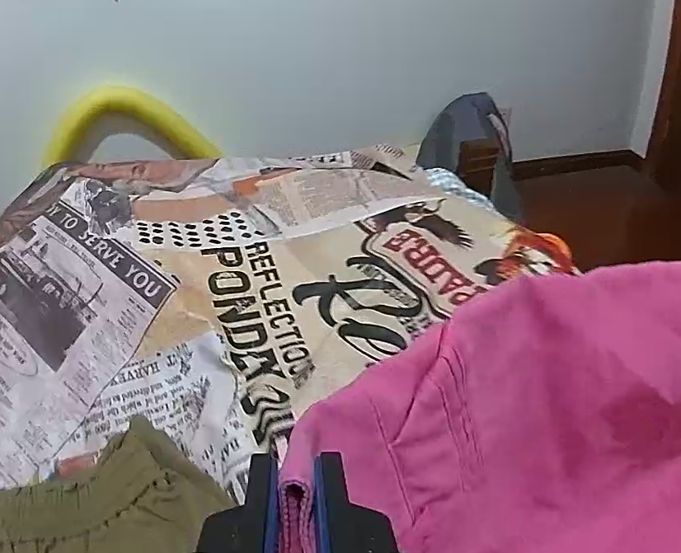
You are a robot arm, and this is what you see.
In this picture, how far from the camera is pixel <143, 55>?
around 111.3 cm
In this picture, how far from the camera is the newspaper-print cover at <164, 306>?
around 44.4 cm
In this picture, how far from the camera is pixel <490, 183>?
around 94.0 cm
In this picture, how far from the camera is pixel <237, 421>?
around 35.1 cm
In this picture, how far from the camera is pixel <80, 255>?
around 46.8 cm
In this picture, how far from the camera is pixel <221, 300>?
around 47.4 cm
